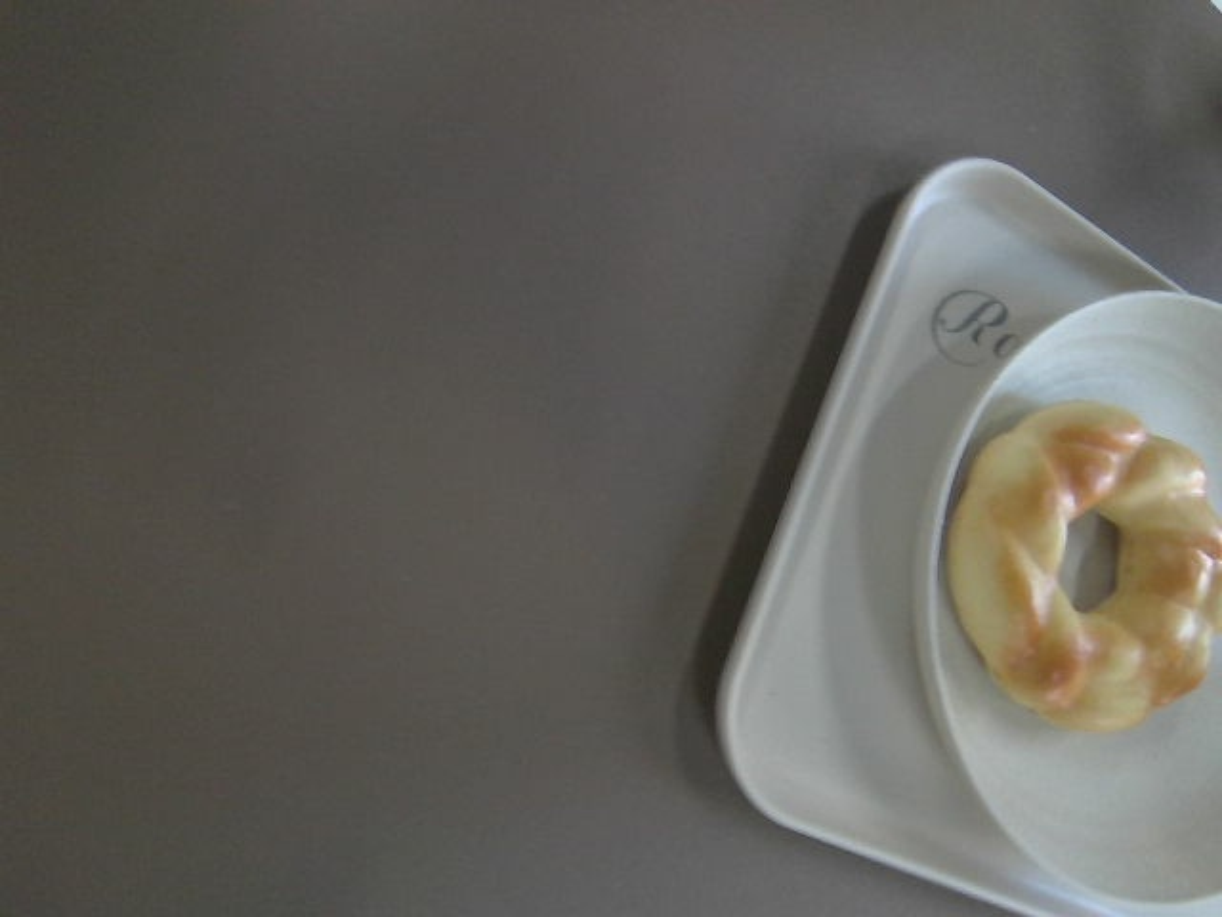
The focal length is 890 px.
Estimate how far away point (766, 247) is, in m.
0.271
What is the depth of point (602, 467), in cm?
25.2
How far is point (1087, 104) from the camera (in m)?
0.315
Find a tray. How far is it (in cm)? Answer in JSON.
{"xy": [833, 746], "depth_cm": 27.1}
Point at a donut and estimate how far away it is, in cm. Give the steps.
Pixel: (1093, 669)
Edge pixels: (1084, 402), (1084, 728)
Apparent span = 728 − 402 = 326 px
Physical span ≈ 10.7 cm
Depth = focal length × physical span / apparent span = 890 × 10.7 / 326 = 29.2 cm
